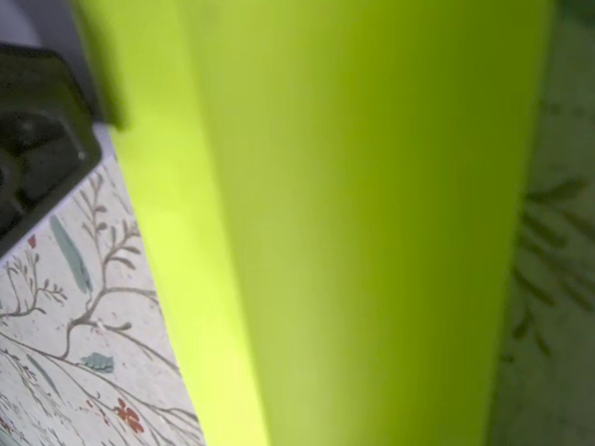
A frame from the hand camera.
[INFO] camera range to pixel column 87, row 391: 19.5 cm.
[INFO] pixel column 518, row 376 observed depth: 6.0 cm.
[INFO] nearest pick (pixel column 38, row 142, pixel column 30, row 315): Pixel column 38, row 142.
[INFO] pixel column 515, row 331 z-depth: 5.8 cm.
